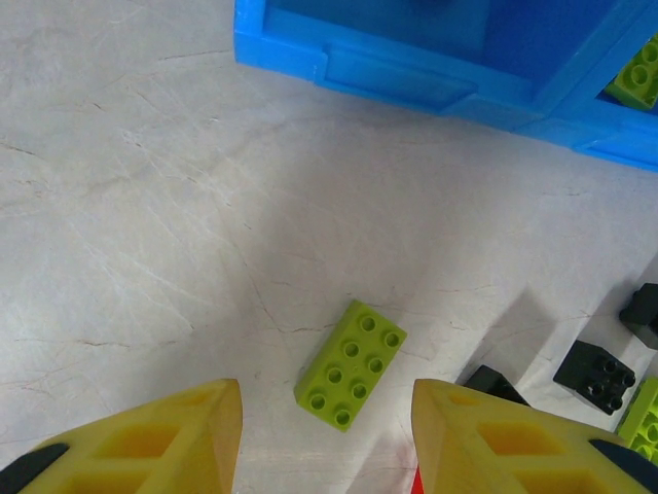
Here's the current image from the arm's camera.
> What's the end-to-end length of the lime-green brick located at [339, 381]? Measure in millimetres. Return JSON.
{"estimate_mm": 62}
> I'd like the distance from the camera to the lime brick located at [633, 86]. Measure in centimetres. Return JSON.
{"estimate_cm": 25.0}
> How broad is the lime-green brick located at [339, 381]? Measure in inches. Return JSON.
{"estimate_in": 1.3}
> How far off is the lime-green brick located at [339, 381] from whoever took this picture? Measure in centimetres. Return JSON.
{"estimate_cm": 20.9}
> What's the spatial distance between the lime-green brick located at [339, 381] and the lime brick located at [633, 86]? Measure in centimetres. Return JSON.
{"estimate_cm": 25.5}
